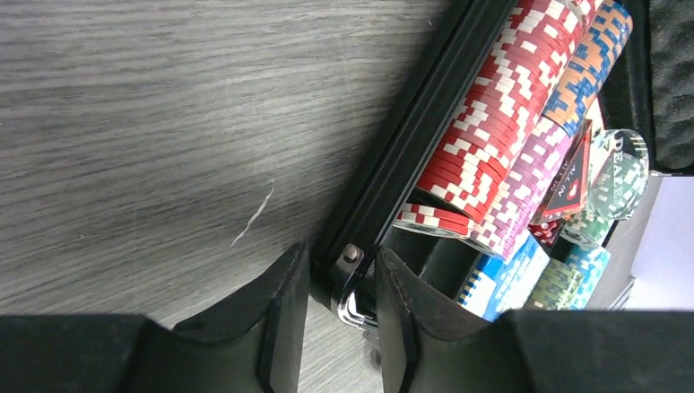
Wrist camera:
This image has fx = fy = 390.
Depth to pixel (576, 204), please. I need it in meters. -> roughly 0.253 m
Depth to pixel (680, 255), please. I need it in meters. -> roughly 0.632 m
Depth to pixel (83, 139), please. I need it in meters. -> roughly 0.102 m
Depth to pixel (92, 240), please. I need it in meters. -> roughly 0.111 m
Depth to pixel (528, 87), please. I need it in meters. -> roughly 0.151 m
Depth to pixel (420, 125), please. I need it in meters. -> roughly 0.148 m
